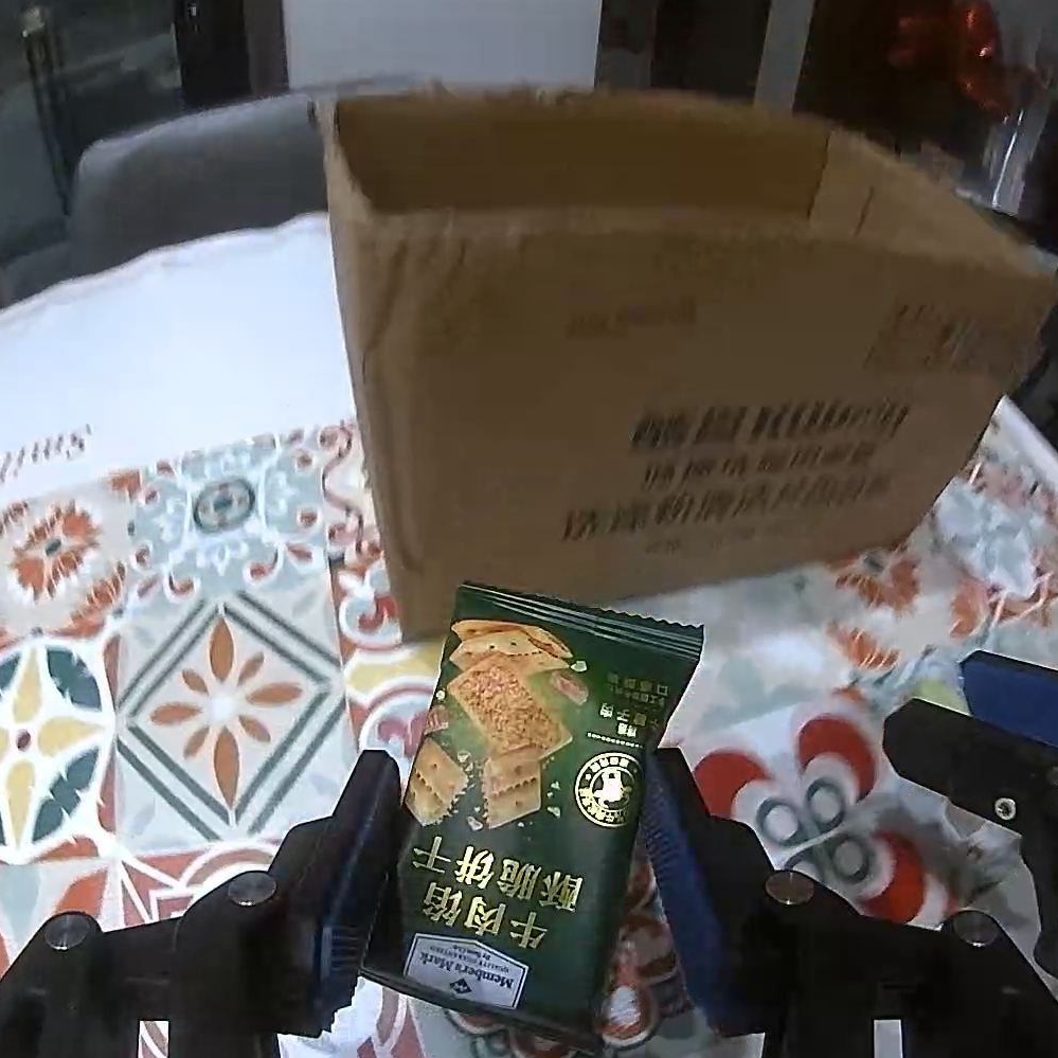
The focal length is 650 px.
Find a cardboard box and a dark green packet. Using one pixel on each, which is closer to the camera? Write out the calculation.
Cardboard box: at (652, 342), depth ≈ 13.8 cm
Dark green packet: at (500, 916), depth ≈ 9.8 cm
Compare the depths: 9.8 < 13.8
Closer to the camera: dark green packet
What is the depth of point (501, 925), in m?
0.097
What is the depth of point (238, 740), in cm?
20.4
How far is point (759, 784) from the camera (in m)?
0.202
